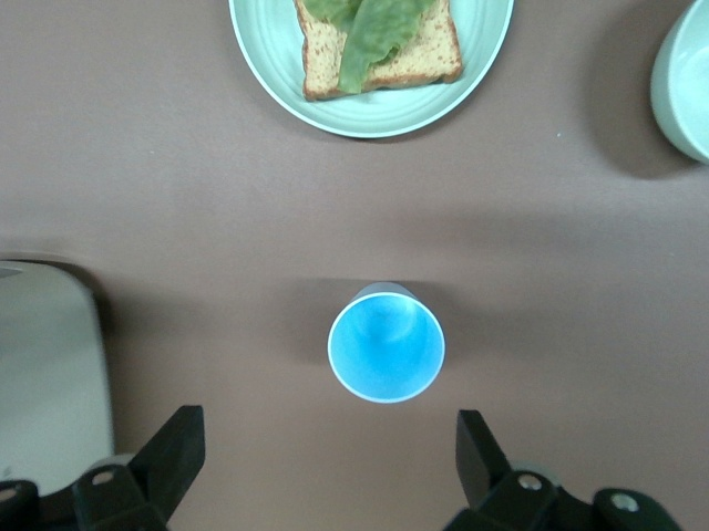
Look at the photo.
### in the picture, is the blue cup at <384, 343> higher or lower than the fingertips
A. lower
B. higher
B.

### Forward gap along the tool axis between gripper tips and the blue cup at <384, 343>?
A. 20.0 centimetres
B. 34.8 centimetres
A.

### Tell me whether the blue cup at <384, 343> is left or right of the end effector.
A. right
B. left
A.

